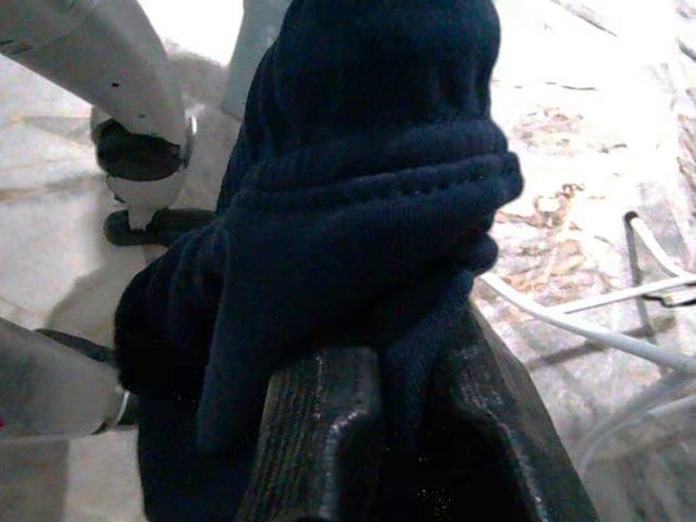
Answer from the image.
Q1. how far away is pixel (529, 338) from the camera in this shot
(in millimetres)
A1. Around 924 mm.

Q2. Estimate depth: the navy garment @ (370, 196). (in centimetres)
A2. About 6.0 cm.

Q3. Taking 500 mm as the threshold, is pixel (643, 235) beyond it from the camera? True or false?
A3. true

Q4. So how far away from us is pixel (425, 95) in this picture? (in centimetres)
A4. Estimated at 6.2 cm.

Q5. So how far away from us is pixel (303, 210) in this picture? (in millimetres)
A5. About 63 mm.

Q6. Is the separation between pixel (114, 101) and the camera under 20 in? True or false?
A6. true

